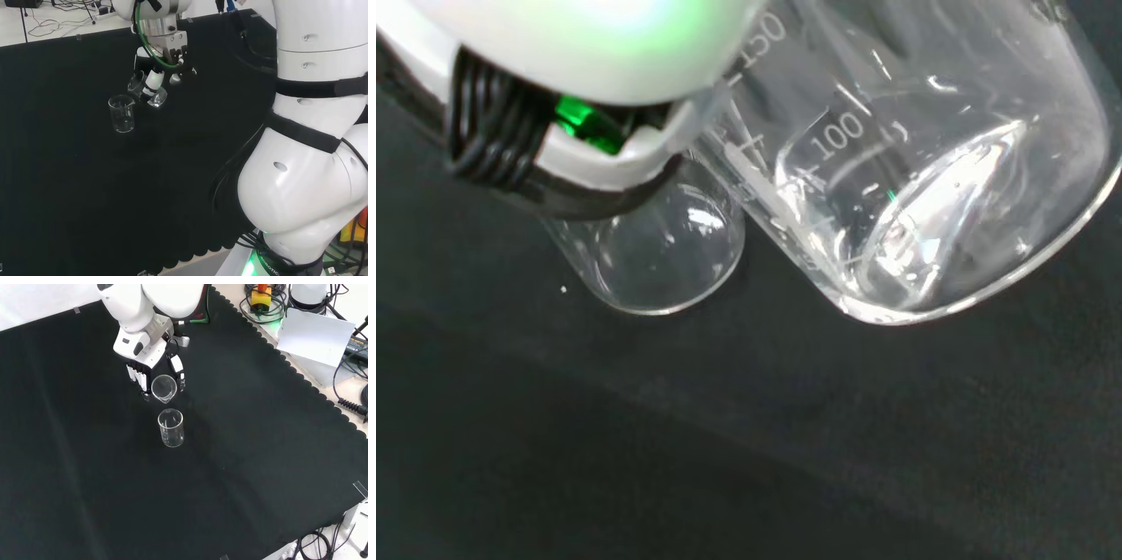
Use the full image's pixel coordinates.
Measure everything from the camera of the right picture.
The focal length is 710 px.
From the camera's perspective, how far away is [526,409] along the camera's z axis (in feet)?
0.79

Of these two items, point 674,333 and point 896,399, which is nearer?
point 896,399

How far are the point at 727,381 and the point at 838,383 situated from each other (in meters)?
0.04

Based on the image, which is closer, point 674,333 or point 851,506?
point 851,506

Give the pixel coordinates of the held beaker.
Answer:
(924,175)

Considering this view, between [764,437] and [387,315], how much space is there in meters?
0.15

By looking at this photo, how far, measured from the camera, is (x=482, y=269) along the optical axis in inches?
10.79

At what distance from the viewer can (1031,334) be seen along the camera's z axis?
228mm

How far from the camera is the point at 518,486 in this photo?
22.5cm

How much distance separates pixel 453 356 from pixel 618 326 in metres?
0.06

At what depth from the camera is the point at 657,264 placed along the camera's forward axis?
26.2 centimetres

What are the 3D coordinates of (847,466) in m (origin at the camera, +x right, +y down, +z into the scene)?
(0.028, 0.056, 0.214)

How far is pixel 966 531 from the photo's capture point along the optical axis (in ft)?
0.66

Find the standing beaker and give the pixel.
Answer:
(657, 250)

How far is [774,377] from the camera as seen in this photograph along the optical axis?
0.763 ft

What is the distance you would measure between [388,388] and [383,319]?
3.1 centimetres

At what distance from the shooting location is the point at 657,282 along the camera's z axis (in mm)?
258

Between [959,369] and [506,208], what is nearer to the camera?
[959,369]

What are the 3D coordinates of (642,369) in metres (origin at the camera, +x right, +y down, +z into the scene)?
(-0.037, 0.030, 0.241)
